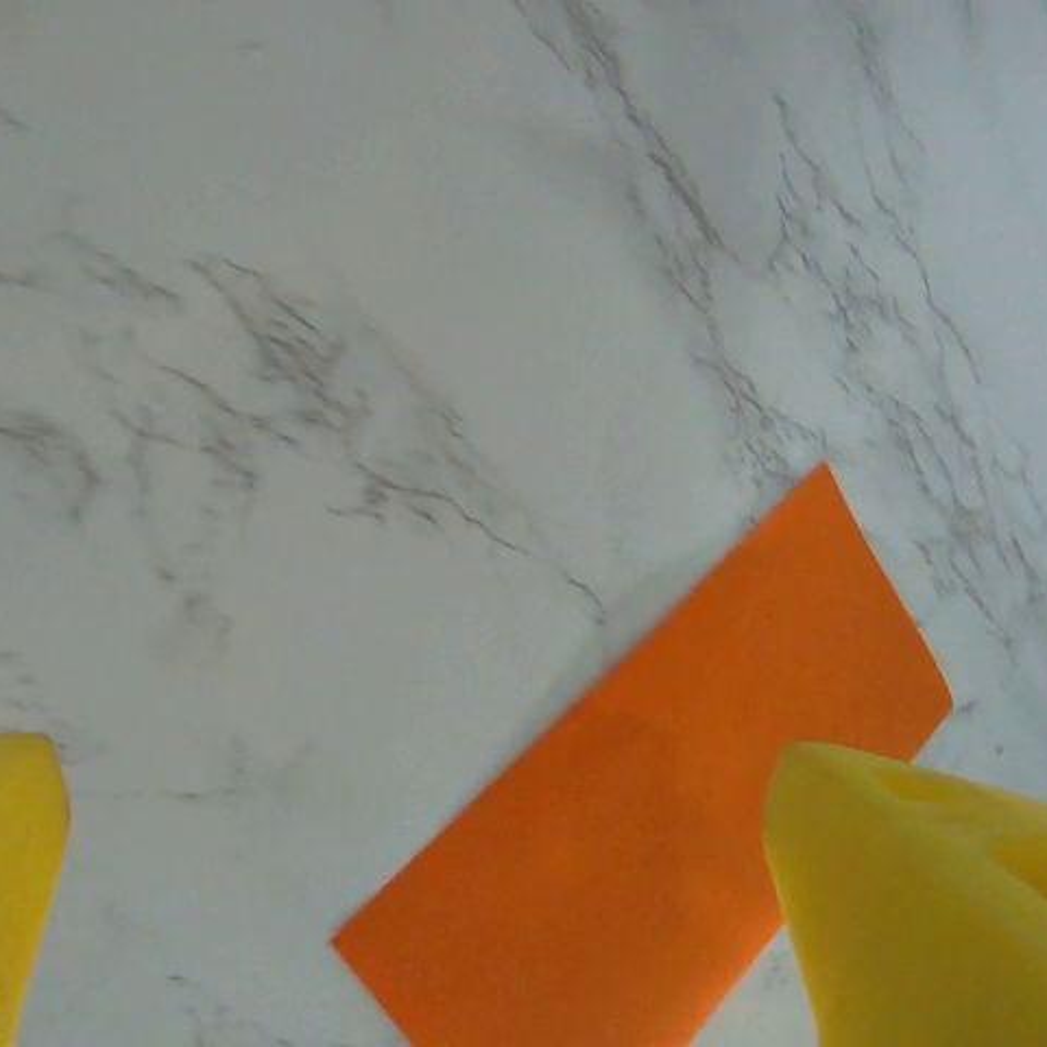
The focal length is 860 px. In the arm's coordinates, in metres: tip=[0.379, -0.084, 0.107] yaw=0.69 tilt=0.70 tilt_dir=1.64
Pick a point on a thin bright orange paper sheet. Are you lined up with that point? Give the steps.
Thin bright orange paper sheet: pixel (587, 910)
Spot straight below the gripper: (216, 671)
Gap right in the picture ≈ 0.097 m
Gap up in the picture ≈ -0.067 m
Picture right, in the arm's axes = (cos(yaw), sin(yaw)) = (cos(0.69), sin(0.69)) = (0.771, 0.637)
Picture up, in the arm's axes = (-sin(yaw), cos(yaw)) = (-0.637, 0.771)
Move = gap right × picture right + gap up × picture up = 0.097 × (0.771, 0.637) + (-0.067) × (-0.637, 0.771) = (0.117, 0.010) m
Goal = tip + move = (0.379, -0.084) + (0.117, 0.010) = (0.496, -0.074) m
Length of the move = √(0.117² + 0.010²) = 0.117 m
Lined up (within 0.02 m)? 0.117 ≥ 0.02, so no
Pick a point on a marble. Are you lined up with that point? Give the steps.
Marble: pixel (238, 393)
Spot straight below the gripper: (216, 671)
Gap right in the picture ≈ 0.003 m
Gap up in the picture ≈ 0.060 m
Picture right, in the arm's axes = (cos(yaw), sin(yaw)) = (cos(0.69), sin(0.69)) = (0.771, 0.637)
Picture up, in the arm's axes = (-sin(yaw), cos(yaw)) = (-0.637, 0.771)
Move = gap right × picture right + gap up × picture up = 0.003 × (0.771, 0.637) + 0.060 × (-0.637, 0.771) = (-0.036, 0.048) m
Goal = tip + move = (0.379, -0.084) + (-0.036, 0.048) = (0.343, -0.036) m
Length of the move = √((-0.036)² + 0.048²) = 0.060 m
Lined up (within 0.02 m)? 0.060 ≥ 0.02, so no
